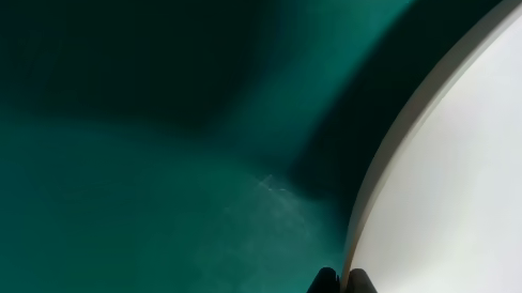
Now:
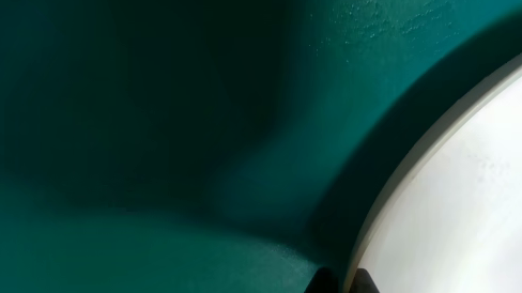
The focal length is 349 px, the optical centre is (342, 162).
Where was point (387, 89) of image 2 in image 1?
[375, 24]
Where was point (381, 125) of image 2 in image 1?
[368, 60]
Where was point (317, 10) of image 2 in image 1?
out of view
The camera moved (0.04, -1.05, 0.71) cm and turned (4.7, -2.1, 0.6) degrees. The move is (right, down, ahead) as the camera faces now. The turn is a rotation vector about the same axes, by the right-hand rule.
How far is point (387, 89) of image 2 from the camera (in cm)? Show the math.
In image 1: (375, 24)
Lens distortion: small
Without the rotation = (375, 24) rotated by (-4.7, 2.1, -0.6) degrees = (386, 55)
Parallax in y = 55 - 89 = -34 px
Pixels from centre = 55 - 162 = -107 px
Depth = (focal length * move down - pixels from centre * move ahead) / parallax = (349 * (-1.05) - (-107) * 0.71) / (-34) = (-366.45 - (-75.97)) / (-34) = -290.48 / (-34) = 8.5 cm
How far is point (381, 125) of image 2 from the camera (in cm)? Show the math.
In image 1: (368, 60)
Lens distortion: small
Without the rotation = (368, 60) rotated by (-4.7, 2.1, -0.6) degrees = (379, 90)
Parallax in y = 90 - 125 = -35 px
Pixels from centre = 90 - 162 = -72 px
Depth = (focal length * move down - pixels from centre * move ahead) / parallax = (349 * (-1.05) - (-72) * 0.71) / (-35) = (-366.45 - (-51.12)) / (-35) = -315.33 / (-35) = 9.0 cm
